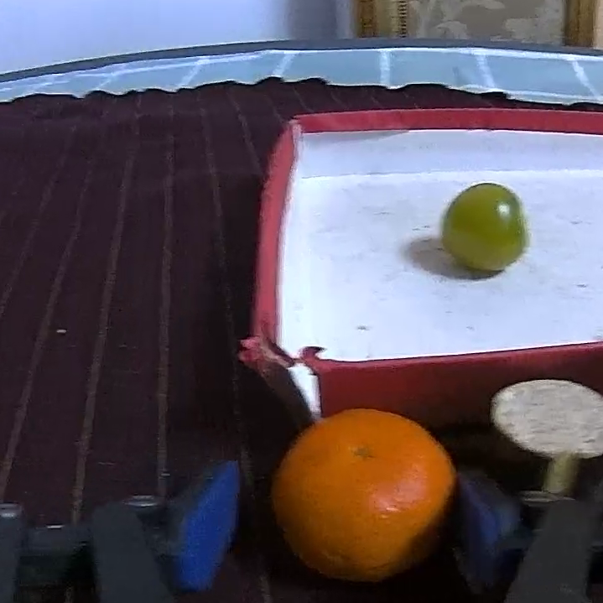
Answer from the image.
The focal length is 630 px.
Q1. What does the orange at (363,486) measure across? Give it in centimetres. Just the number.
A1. 3.7

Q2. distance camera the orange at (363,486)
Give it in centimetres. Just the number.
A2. 12.1

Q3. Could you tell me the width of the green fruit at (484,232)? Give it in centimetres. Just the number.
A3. 3.2

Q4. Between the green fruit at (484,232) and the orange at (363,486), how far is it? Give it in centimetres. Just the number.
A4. 13.9

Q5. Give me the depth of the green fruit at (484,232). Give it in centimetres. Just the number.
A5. 23.3

